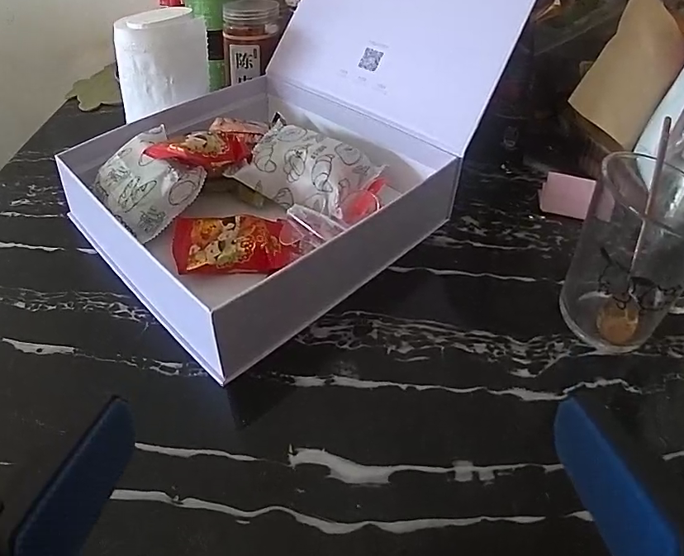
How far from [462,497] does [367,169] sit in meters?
0.256

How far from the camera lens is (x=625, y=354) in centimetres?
30.5

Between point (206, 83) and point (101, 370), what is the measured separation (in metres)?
0.282

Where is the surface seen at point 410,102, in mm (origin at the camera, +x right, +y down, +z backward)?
(55, -138, -381)

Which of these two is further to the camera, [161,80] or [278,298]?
[161,80]

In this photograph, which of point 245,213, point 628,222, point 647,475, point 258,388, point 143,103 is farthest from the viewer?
point 143,103

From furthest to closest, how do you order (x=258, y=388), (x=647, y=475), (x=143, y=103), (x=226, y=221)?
(x=143, y=103) > (x=226, y=221) > (x=258, y=388) > (x=647, y=475)

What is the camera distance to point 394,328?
31.7cm

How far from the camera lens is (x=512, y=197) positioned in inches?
17.04

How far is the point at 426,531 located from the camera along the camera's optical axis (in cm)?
22.2

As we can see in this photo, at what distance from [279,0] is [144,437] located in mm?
478

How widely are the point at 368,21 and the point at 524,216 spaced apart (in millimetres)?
218

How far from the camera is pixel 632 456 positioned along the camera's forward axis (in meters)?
0.080

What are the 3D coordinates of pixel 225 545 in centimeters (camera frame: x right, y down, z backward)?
(-5.5, 12.7, -21.2)

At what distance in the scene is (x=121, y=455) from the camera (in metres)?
0.099

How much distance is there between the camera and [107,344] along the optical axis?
29.3cm

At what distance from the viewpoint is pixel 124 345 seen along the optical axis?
0.294 meters

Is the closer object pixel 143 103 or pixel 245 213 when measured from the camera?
pixel 245 213

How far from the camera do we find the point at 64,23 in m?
0.596

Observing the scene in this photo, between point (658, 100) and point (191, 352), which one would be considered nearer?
point (191, 352)

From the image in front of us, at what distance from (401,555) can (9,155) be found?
34.72 inches

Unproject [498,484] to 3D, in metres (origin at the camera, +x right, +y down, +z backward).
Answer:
(0.081, 0.108, -0.241)

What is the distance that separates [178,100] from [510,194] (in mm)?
313
